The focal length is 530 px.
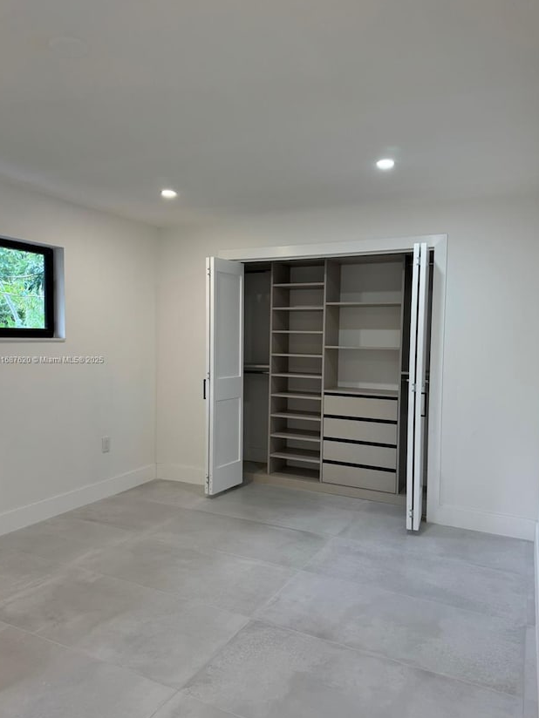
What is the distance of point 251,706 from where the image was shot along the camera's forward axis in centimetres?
206

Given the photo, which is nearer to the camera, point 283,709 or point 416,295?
point 283,709

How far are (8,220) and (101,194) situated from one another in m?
0.69

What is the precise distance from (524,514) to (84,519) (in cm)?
330

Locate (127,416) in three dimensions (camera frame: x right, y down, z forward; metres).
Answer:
(-1.33, 0.53, 4.95)

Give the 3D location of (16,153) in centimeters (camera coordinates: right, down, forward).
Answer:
(-150, -122, 314)

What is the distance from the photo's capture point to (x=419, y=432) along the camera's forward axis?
12.5 ft

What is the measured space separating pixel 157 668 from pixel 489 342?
9.99 feet

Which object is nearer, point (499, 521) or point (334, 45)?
point (334, 45)

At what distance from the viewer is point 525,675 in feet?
7.49

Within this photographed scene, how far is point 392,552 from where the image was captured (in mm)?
3563

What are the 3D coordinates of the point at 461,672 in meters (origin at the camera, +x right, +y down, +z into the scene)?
(0.84, 1.37, 2.30)

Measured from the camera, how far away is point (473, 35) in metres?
1.81

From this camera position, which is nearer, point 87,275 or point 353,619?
point 353,619

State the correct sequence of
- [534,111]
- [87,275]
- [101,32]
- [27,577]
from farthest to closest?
[87,275] → [27,577] → [534,111] → [101,32]

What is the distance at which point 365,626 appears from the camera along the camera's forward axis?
2646mm

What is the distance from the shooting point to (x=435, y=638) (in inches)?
101

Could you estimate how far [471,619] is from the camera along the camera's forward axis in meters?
2.74

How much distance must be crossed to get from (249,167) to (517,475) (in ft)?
9.44

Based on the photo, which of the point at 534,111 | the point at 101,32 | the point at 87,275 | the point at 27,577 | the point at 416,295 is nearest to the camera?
the point at 101,32

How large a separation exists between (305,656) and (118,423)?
299cm

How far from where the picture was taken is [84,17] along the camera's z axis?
5.78ft

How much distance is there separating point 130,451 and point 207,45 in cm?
384
